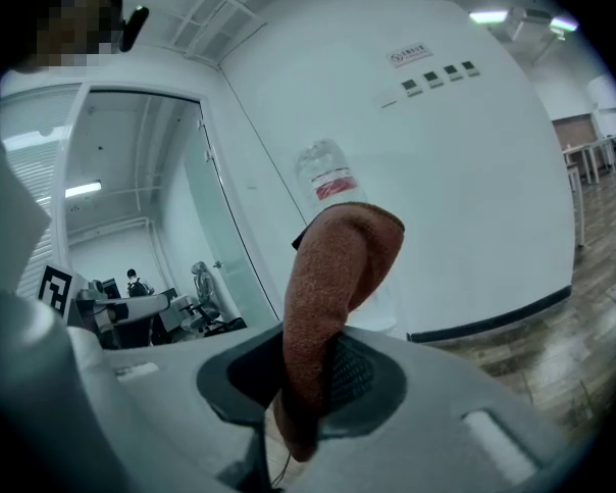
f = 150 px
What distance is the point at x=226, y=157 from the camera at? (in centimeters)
91.3

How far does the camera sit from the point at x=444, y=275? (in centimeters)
64.6

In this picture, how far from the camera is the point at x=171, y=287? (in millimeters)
3042

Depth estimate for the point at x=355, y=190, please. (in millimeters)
602

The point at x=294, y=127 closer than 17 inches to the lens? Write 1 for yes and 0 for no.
0

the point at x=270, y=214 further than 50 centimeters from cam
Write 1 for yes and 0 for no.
1

